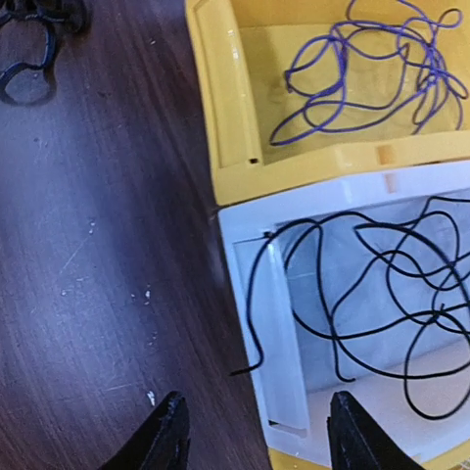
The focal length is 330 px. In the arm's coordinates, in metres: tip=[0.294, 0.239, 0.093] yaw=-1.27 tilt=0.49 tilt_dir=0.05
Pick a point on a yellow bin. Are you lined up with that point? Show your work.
Yellow bin: at (241, 90)
Spot straight below the gripper: (244, 361)
Gap right in the image: about 0.000 m
Gap up in the image: about 0.117 m
Image right, in the arm's axes = (cos(yaw), sin(yaw)) = (cos(-1.27), sin(-1.27)) = (0.296, -0.955)
Image up, in the arm's axes = (-sin(yaw), cos(yaw)) = (0.955, 0.296)
Move = gap right * image right + gap up * image up = 0.000 * (0.296, -0.955) + 0.117 * (0.955, 0.296) = (0.112, 0.035) m
New position = tip + move = (0.294, 0.239) + (0.112, 0.035) = (0.406, 0.274) m
Length of the move = sqrt(0.112^2 + 0.035^2) = 0.117 m
Lined up (within 0.02 m)? 0.117 >= 0.02, so no
